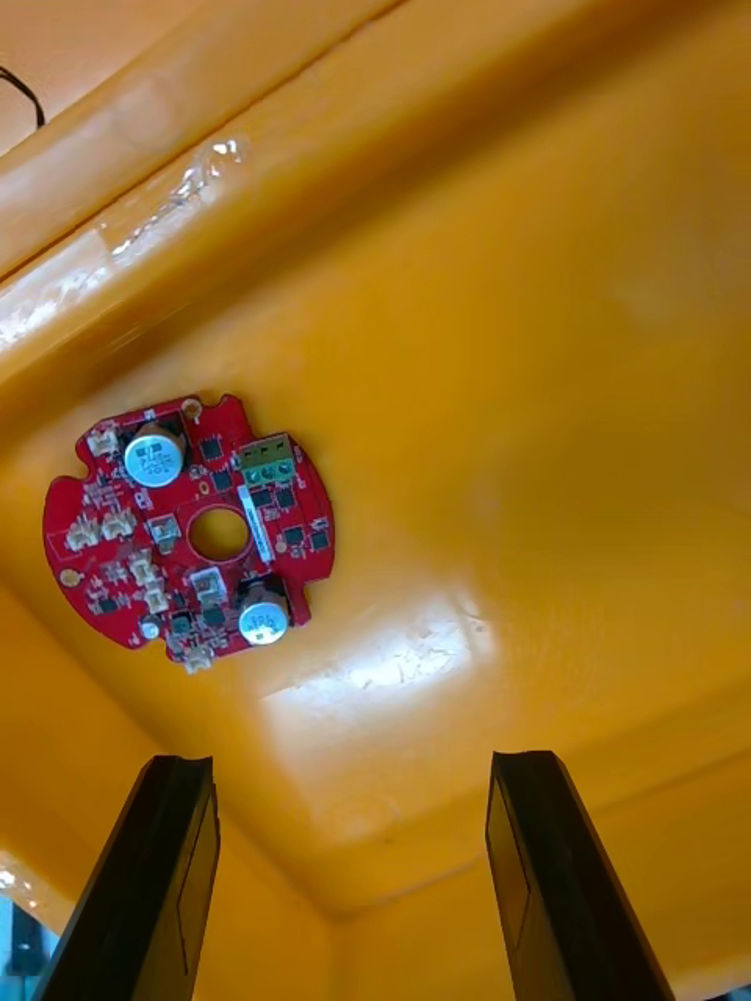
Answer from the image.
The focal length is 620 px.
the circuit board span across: 9.0 cm.
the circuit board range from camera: 20.1 cm.
